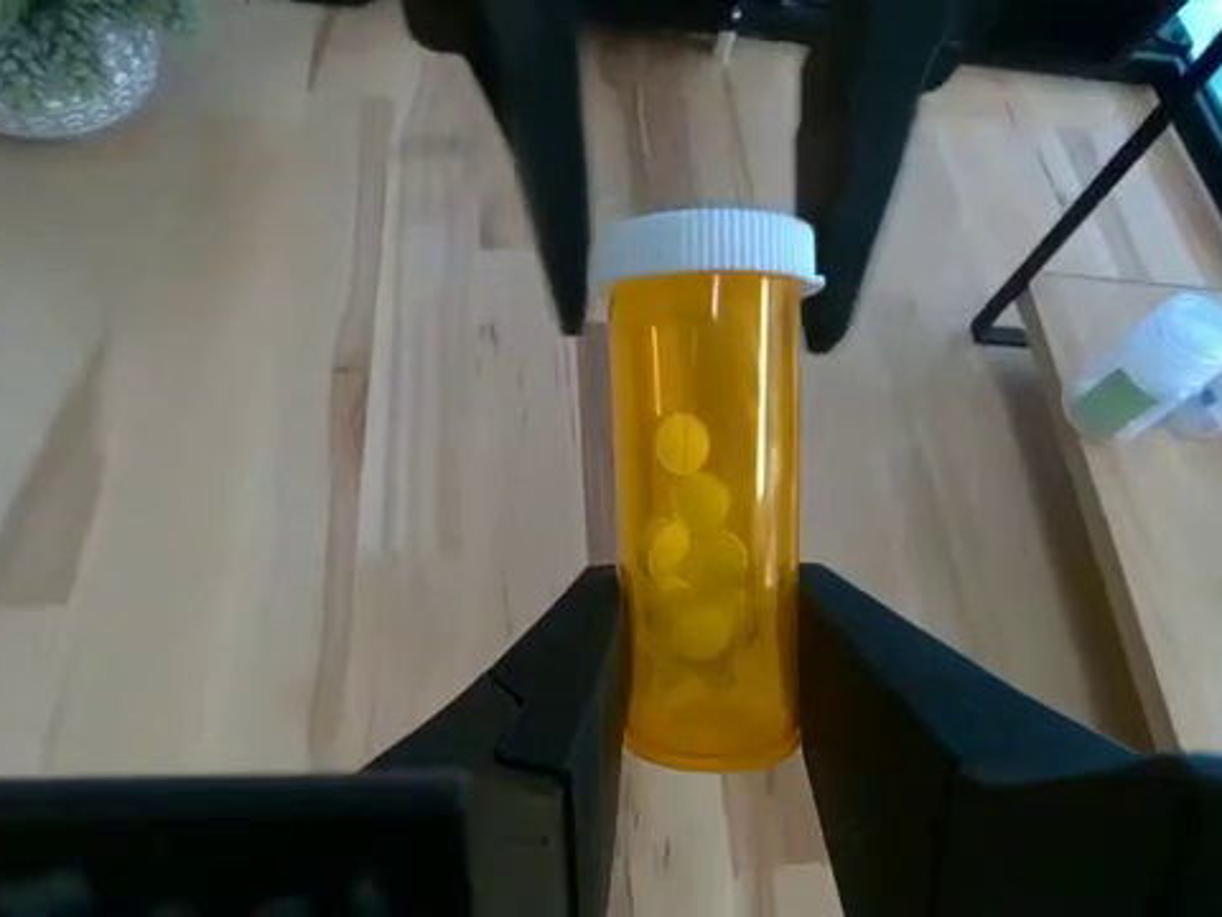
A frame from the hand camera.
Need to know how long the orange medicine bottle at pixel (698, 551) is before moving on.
I'd say 6.5 centimeters.

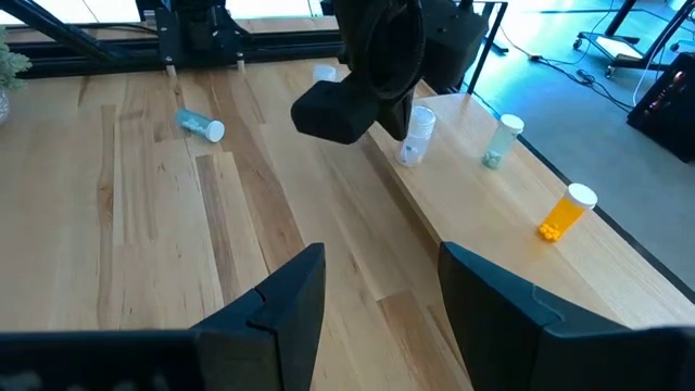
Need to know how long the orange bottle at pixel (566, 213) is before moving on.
I'd say 6.7 centimeters.

